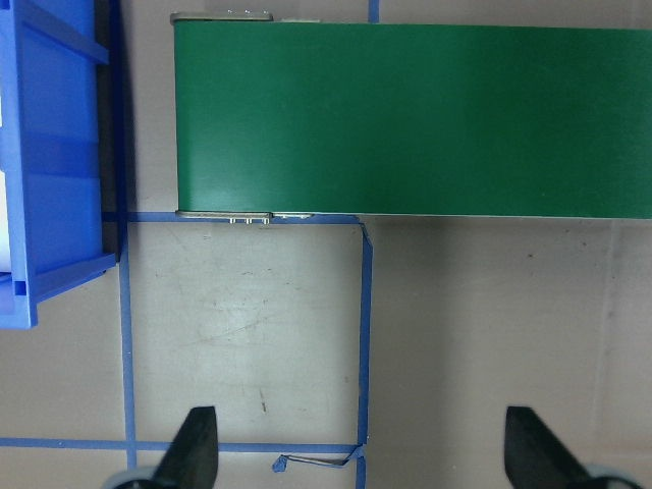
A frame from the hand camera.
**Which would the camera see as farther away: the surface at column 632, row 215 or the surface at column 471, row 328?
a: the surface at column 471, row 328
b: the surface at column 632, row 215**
a

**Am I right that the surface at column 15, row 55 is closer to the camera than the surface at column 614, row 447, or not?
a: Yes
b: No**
a

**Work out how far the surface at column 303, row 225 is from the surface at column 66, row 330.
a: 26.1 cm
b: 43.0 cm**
a

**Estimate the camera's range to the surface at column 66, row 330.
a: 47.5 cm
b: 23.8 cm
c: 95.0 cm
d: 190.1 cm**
a

